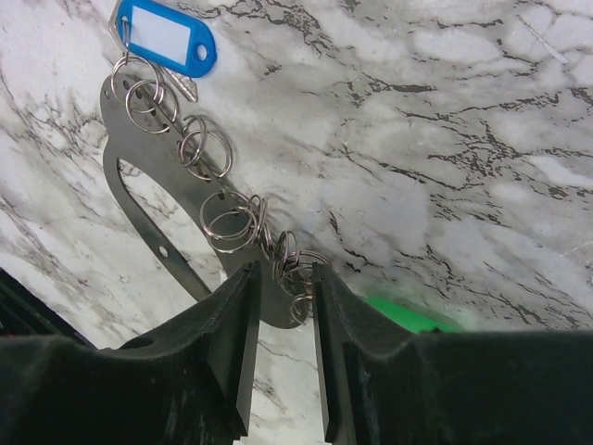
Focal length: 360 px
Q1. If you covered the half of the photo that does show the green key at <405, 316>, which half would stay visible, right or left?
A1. left

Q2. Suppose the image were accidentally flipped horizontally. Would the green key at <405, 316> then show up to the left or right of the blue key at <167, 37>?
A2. left

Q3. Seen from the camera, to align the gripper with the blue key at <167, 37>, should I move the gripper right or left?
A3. left

